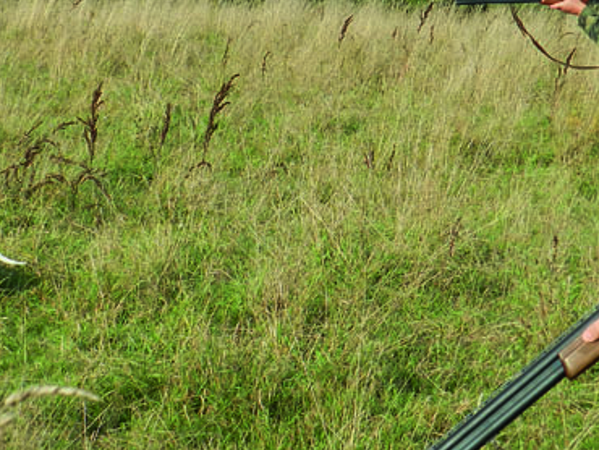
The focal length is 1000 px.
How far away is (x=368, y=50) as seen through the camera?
1029 cm

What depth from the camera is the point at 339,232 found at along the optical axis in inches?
199

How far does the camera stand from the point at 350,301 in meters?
4.49

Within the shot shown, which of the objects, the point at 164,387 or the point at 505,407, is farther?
the point at 164,387

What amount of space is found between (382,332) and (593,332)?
2378 millimetres

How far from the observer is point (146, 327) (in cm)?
452

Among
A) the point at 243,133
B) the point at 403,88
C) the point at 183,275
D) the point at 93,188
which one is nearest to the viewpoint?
the point at 183,275

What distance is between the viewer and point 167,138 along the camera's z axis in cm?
735

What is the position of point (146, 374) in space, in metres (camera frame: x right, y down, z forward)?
(-0.60, 0.59, 4.01)

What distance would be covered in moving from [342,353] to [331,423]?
391 millimetres

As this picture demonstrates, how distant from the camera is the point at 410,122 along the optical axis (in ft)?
25.8

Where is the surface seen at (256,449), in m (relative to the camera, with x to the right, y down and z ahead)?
(-0.15, 0.81, 3.67)

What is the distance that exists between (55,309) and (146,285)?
16.7 inches

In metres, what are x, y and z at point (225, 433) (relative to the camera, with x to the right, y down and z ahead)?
(-0.27, 0.77, 3.78)

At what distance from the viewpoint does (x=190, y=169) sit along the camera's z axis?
6.45m

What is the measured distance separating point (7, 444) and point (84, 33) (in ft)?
24.5

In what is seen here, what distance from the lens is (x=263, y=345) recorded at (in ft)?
13.3

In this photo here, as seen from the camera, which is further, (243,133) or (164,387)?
(243,133)

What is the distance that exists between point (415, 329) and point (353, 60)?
5.97m

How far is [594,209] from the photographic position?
21.5ft

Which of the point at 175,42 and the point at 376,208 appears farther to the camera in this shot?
the point at 175,42

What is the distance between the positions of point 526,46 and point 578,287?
643 centimetres

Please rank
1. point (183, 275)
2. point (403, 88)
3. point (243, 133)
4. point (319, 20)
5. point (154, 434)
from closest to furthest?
point (154, 434), point (183, 275), point (243, 133), point (403, 88), point (319, 20)
